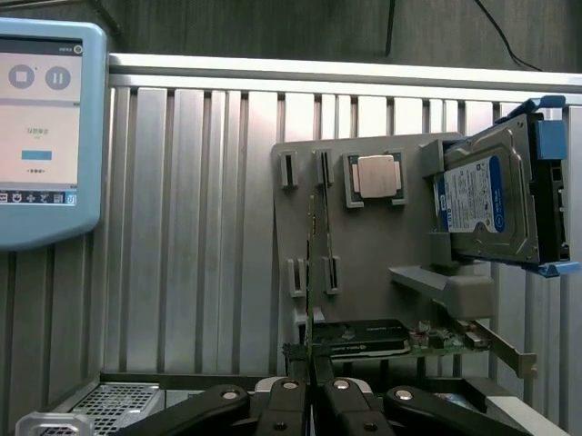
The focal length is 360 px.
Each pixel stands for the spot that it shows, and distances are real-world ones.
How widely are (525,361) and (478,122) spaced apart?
253 millimetres

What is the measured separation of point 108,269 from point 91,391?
120mm

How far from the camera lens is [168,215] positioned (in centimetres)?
37.9

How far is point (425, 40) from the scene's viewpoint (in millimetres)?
1265

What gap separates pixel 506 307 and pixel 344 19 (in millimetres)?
1191

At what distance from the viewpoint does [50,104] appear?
350 mm

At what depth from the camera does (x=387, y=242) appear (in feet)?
1.24

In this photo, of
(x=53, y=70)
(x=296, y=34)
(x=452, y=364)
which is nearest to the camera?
(x=53, y=70)

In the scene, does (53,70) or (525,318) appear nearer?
(53,70)

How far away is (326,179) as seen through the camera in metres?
0.36

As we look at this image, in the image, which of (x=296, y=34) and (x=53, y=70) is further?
(x=296, y=34)

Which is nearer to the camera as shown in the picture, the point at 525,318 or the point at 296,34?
the point at 525,318

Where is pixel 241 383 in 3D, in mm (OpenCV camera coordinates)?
(-49, 164, 361)

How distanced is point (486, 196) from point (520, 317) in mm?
192

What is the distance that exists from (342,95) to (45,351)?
0.41 metres

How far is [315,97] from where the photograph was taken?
1.283 ft

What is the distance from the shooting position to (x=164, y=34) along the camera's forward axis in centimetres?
123.2

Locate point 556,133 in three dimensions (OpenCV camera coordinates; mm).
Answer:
(175, -58, 232)

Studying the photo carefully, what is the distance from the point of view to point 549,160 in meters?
0.23

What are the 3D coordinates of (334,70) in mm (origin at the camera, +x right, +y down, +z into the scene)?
(48, -166, 389)

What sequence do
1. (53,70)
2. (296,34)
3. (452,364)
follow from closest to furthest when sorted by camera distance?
(53,70) → (452,364) → (296,34)

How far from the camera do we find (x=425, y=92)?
391mm

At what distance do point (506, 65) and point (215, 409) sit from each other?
1553 mm
